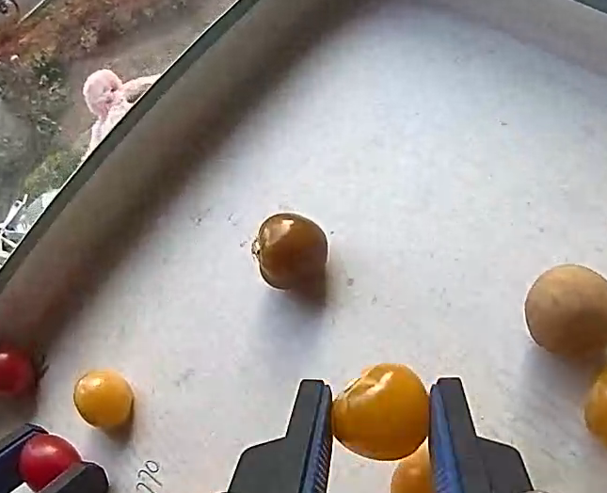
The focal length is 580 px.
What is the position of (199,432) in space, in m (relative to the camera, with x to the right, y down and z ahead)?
(-0.033, 0.058, 0.174)

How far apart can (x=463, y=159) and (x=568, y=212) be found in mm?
39

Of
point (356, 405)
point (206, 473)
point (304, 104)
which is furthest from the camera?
point (304, 104)

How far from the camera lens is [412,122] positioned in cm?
19.5

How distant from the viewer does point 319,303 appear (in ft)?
0.583

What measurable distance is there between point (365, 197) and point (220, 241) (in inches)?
2.09

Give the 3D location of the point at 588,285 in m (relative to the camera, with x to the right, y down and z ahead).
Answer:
(0.070, 0.010, 0.130)

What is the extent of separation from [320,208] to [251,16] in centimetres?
8.4

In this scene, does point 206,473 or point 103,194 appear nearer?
point 206,473

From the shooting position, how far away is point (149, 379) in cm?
18.8

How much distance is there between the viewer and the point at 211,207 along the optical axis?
0.211 metres

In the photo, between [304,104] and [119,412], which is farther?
[304,104]

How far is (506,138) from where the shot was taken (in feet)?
0.590

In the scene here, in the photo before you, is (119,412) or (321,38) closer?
(119,412)

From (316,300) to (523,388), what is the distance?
0.068 metres

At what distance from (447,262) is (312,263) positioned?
4.0 centimetres

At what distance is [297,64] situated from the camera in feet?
0.750

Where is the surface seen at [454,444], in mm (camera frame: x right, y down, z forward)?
(25, 34, 92)

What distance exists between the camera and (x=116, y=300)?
0.208 meters

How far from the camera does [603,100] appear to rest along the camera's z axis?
0.173 m

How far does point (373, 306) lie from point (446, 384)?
0.198ft

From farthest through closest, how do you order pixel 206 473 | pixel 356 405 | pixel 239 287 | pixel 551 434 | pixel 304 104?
pixel 304 104 → pixel 239 287 → pixel 206 473 → pixel 551 434 → pixel 356 405

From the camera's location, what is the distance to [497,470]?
85 mm
